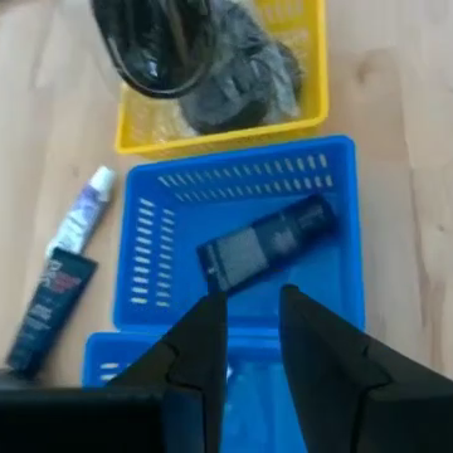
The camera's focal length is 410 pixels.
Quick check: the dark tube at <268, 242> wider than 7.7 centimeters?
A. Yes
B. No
B.
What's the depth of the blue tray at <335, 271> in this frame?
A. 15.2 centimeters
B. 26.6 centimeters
B.
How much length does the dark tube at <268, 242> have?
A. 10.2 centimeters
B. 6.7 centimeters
A.
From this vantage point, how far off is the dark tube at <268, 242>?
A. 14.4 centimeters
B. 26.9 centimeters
B.
